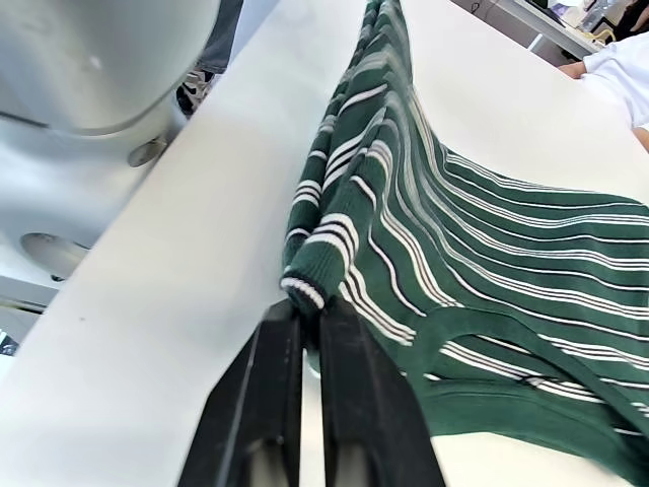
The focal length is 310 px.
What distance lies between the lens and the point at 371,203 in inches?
4.51

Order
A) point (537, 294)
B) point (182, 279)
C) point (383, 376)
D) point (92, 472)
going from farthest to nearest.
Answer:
point (537, 294), point (182, 279), point (92, 472), point (383, 376)

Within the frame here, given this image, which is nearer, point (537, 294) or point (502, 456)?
point (502, 456)

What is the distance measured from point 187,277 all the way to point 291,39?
0.25 metres

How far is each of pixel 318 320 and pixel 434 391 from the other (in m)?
0.09

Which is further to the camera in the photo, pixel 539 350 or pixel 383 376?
pixel 539 350

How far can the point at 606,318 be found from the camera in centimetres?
20.4

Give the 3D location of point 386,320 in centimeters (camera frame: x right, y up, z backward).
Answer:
(3.2, -2.5, -14.7)

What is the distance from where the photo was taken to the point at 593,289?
0.21m

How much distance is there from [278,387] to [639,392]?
0.767 ft

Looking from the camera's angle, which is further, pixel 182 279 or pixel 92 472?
pixel 182 279

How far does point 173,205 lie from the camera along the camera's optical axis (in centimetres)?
15.1

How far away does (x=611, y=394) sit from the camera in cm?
16.6

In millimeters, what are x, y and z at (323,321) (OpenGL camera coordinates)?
(1, -13, -76)

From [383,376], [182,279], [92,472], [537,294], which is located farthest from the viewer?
[537,294]

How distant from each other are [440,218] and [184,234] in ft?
0.51

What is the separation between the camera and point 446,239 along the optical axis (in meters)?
0.19

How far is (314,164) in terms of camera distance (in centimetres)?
13.1

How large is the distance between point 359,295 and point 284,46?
0.775 feet

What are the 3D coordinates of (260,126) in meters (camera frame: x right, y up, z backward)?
(-0.039, 0.091, -0.199)

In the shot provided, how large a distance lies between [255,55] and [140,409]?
25.2 cm

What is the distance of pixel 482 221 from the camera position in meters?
0.22

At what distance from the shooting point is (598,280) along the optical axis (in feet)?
0.72
